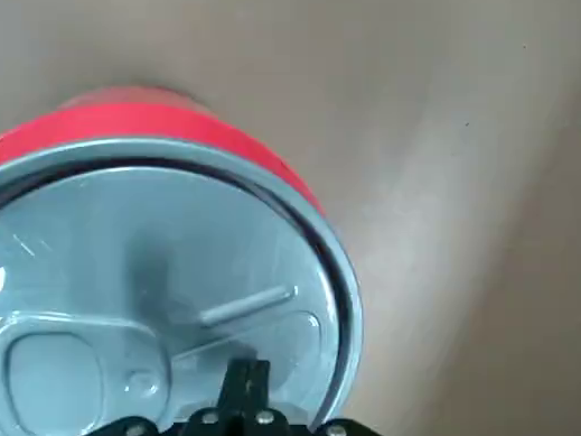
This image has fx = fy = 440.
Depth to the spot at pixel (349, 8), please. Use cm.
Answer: 34.4 centimetres
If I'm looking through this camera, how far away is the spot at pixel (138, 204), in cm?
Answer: 13.3 centimetres
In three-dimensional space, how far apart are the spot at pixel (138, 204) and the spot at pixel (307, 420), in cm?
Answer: 10.6 centimetres
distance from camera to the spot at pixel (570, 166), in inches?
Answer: 18.1 inches
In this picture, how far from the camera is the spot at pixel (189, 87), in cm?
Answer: 32.3 centimetres
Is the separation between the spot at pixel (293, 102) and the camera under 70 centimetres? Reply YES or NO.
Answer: YES
